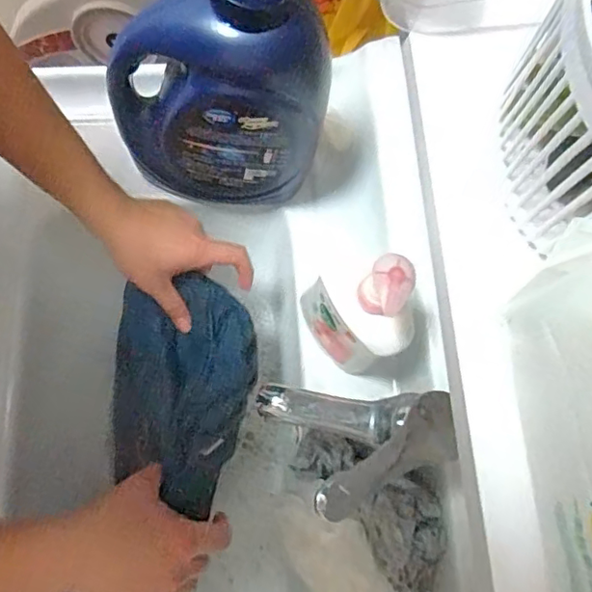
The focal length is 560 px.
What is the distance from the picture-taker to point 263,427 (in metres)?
0.637

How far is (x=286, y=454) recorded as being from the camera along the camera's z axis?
633mm

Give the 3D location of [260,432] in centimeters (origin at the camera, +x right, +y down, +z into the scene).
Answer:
(-4.2, 15.0, 63.9)

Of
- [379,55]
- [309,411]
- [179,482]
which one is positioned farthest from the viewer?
[379,55]

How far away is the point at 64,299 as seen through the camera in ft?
1.839

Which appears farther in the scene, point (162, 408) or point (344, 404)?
point (162, 408)

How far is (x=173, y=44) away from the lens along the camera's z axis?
1.328 feet

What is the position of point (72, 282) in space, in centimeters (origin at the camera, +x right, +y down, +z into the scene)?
(-23.2, -1.4, 56.1)

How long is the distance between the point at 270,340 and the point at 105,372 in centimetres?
19.6

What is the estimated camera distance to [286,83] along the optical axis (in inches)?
16.46

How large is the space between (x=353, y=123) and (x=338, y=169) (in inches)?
2.07

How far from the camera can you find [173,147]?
50.4cm

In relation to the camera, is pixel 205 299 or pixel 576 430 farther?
pixel 205 299

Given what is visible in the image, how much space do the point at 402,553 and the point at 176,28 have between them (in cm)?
43.6

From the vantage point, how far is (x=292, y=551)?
1.685ft

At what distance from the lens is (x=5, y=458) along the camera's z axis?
0.521m

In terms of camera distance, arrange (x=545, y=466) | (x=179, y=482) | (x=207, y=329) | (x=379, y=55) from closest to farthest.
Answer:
(x=545, y=466) → (x=179, y=482) → (x=207, y=329) → (x=379, y=55)

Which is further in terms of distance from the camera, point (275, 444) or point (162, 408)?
point (275, 444)

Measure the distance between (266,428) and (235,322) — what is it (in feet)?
0.497

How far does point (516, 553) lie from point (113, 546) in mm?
319

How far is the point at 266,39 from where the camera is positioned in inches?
15.05

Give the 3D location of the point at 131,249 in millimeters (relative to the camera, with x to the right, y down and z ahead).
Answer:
(-145, -41, 479)

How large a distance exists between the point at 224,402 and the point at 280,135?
0.802 feet
